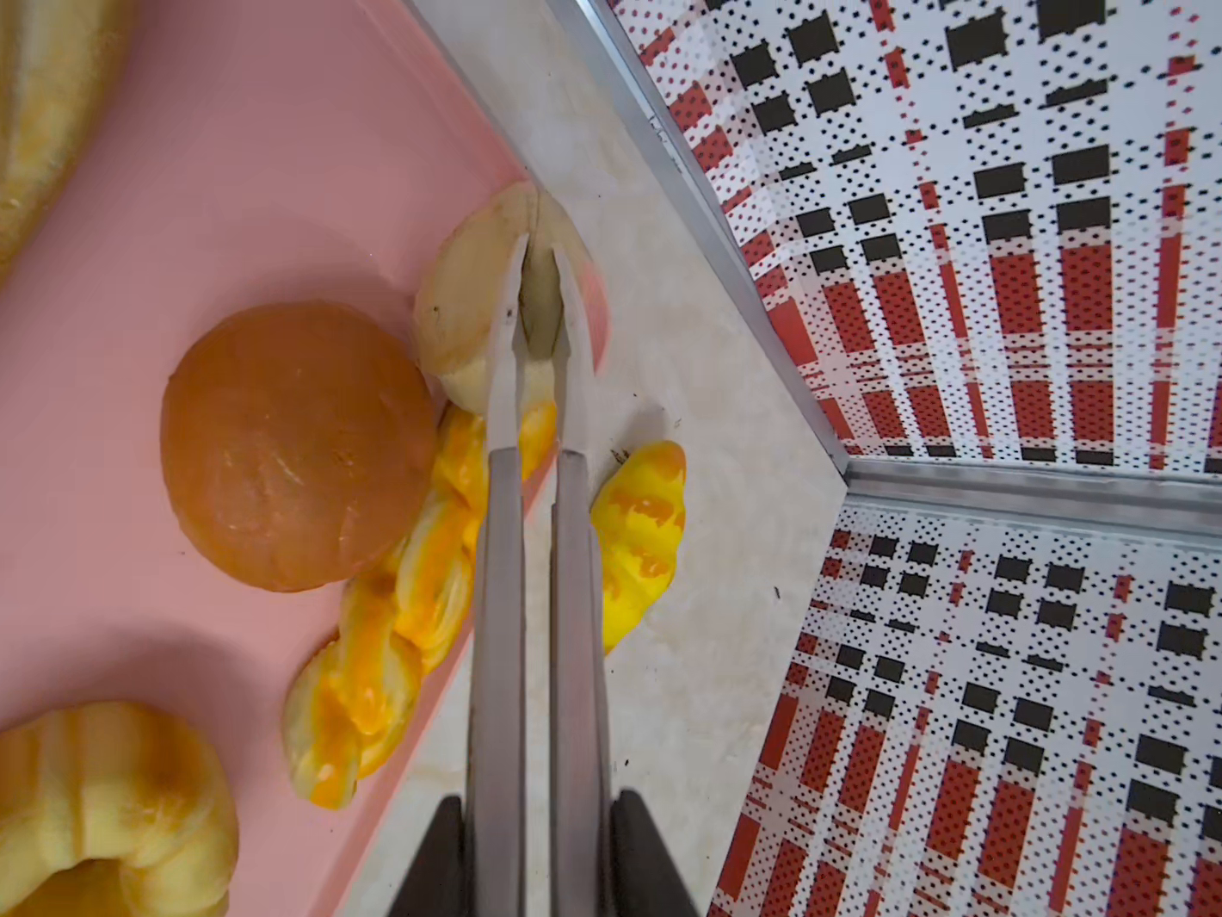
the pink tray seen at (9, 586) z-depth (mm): 173
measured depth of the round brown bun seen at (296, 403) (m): 0.175
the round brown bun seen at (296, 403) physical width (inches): 3.3
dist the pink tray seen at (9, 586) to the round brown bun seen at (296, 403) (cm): 10.0
